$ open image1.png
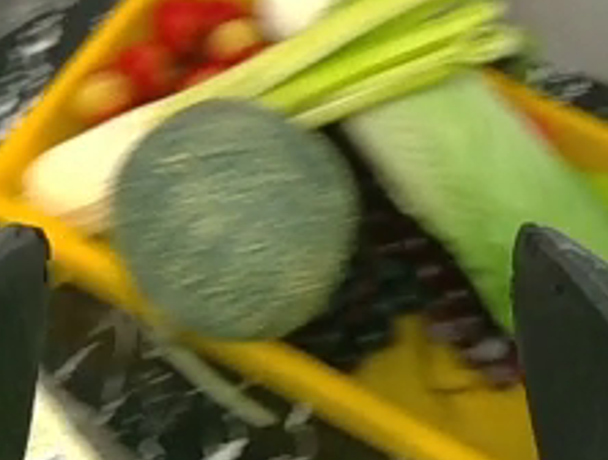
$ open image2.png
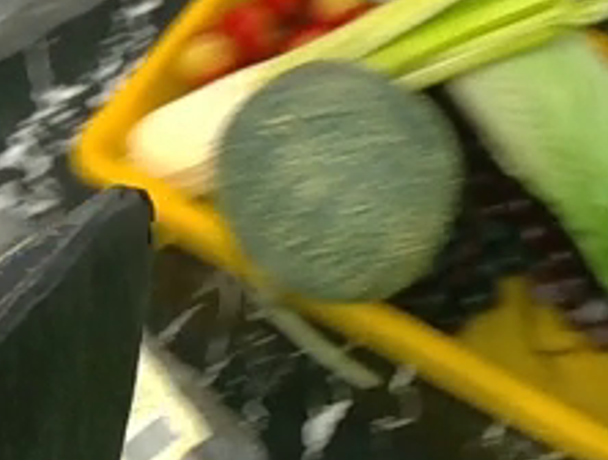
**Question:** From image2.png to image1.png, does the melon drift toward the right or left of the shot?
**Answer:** left

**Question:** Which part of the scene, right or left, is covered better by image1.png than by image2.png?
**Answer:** right

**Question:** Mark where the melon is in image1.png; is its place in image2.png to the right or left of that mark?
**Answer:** right

